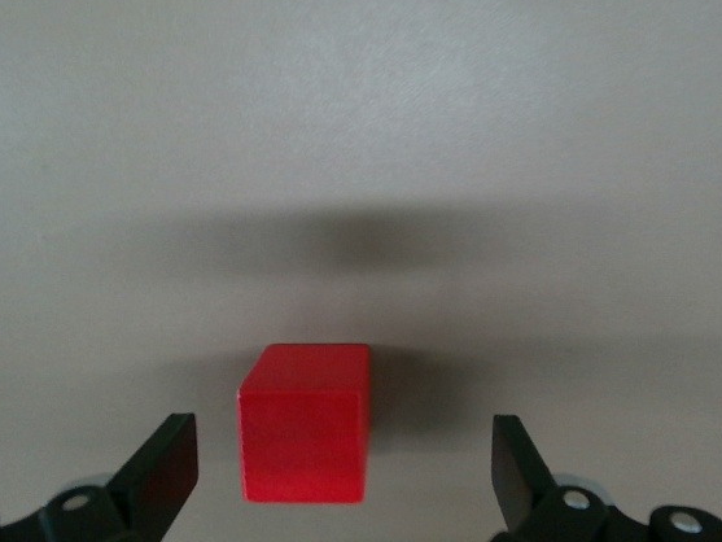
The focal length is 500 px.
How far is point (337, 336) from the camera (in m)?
0.24
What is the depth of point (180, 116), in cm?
22.1
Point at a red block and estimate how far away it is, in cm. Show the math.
Location: (305, 393)
Edge pixels: (303, 345), (303, 502)
Size in the image = 502 − 345 = 157 px
Physical size ≈ 6.4 cm
Depth = focal length × physical size ÷ size in the image = 500 × 6.4 ÷ 157 = 20.4 cm
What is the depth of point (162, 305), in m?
0.23
